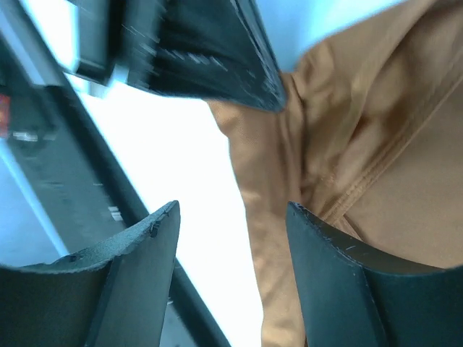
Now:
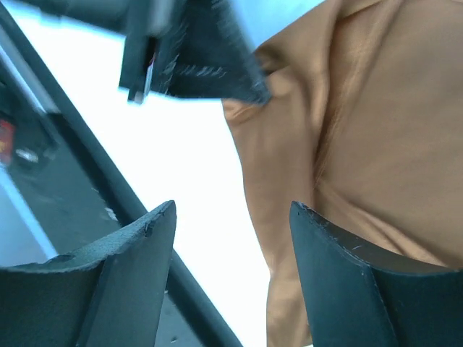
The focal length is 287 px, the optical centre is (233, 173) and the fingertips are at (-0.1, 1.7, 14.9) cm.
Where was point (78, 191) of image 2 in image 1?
[80, 180]
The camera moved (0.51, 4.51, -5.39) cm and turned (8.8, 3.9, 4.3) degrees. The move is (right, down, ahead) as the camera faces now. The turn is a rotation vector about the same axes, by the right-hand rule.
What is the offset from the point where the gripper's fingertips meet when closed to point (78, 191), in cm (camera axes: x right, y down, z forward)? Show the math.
In image 1: (80, 180)
Lens distortion: small
With the camera's turn undone = (80, 180) rotated by (-8.8, -3.9, -4.3) degrees = (53, 239)
Shift in y = 239 - 191 = 48 px
Pixels from centre = 239 - 173 = 66 px
Depth = (focal length · move down - pixels from centre · move ahead) / shift = (287 · 4.51 - 66 · (-5.39)) / 48 = (1294.37 - (-355.74)) / 48 = 1650.11 / 48 = 34.4 cm
Right of the camera ≈ -18.8 cm
Down from the camera ≈ 2.2 cm
From the fingertips = (right, down, depth) - fingertips = (-18.8, 2.2, 34.4) - (-0.1, 1.7, 14.9) = (-18.7, 0.5, 19.5) cm
Between the fingers? no
